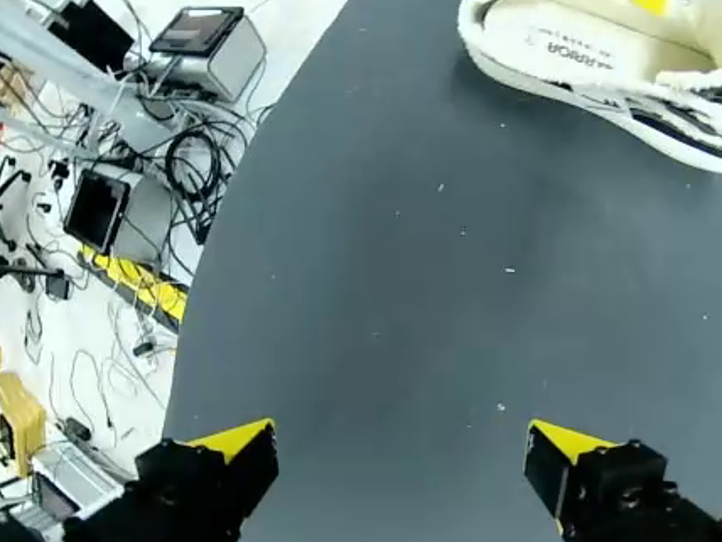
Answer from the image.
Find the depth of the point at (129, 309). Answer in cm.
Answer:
109.7 cm.
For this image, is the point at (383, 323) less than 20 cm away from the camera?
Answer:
no
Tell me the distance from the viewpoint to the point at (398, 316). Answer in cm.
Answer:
Roughly 24.0 cm.
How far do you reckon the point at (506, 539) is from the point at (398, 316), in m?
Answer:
Looks like 0.215 m.
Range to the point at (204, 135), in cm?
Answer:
Depth: 93.6 cm.
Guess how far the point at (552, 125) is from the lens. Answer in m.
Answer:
That's 0.238 m.
